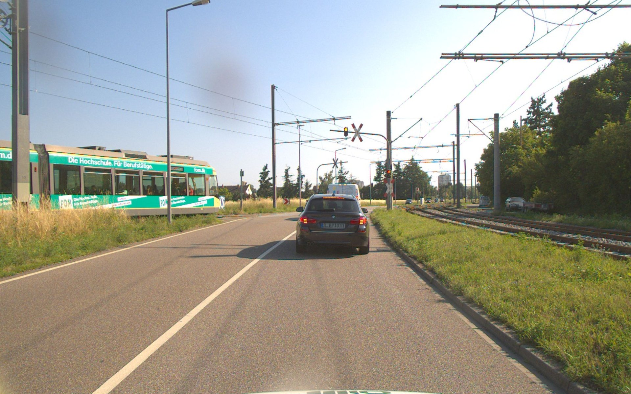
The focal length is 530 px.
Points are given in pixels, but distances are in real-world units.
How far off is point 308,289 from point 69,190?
60.4ft

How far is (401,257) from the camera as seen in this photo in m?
12.7

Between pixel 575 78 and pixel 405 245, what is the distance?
116 feet

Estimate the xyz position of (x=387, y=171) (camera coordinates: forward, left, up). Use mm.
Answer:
(37059, -4664, 1465)

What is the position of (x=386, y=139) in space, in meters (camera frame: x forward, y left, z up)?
(40.66, -5.09, 4.01)

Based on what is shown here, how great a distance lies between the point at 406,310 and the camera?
6.94 metres

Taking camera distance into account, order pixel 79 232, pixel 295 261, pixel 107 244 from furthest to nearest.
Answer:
pixel 79 232 > pixel 107 244 > pixel 295 261

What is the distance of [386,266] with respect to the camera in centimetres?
1113

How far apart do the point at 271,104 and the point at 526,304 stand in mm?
42367

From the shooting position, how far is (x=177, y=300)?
7.45m

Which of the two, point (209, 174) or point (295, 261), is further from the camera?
point (209, 174)

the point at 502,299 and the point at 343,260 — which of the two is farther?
the point at 343,260

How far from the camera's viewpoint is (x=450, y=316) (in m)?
6.71

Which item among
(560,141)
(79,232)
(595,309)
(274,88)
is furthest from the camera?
(274,88)

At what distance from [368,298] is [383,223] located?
1531 cm

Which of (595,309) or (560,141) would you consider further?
(560,141)

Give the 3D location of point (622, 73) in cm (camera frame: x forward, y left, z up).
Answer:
(4161, -2367, 898)

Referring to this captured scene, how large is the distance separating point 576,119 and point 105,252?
37770mm

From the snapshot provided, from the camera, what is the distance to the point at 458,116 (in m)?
66.1

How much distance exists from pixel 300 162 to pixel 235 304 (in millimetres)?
50418

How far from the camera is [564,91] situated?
4239 cm

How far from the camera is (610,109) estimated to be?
127 feet

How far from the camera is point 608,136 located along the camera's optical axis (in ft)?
111
